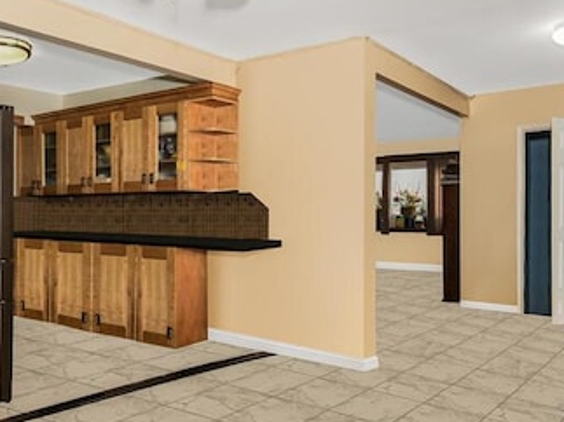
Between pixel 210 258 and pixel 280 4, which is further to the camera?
pixel 210 258

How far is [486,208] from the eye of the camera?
19.9 feet

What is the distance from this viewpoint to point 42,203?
6.93 meters

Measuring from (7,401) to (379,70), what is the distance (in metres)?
3.42

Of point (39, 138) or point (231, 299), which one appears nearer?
point (231, 299)

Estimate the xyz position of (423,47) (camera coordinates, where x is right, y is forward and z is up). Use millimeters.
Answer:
(1161, 4288, 1331)

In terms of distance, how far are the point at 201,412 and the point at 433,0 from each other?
287 cm

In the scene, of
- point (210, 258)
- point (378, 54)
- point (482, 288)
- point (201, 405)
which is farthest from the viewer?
point (482, 288)

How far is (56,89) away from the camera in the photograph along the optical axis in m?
6.65

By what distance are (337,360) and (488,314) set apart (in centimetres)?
251

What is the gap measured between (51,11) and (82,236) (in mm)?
2662

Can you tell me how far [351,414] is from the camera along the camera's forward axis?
3137mm

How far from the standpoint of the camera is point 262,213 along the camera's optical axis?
461 cm

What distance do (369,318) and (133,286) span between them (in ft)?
7.46

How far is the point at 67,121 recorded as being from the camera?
5.89 meters

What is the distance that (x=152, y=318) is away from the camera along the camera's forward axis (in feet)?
16.2

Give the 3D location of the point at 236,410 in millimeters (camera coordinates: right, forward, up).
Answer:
(-253, 3260, -1177)

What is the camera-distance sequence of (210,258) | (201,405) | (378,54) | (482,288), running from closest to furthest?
1. (201,405)
2. (378,54)
3. (210,258)
4. (482,288)

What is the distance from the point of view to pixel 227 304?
4861 millimetres

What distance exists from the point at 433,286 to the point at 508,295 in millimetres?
2184

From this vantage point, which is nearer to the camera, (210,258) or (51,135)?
(210,258)

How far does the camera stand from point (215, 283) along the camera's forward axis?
16.3 feet

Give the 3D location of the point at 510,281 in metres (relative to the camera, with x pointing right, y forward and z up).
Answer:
(2.58, 5.84, -0.79)
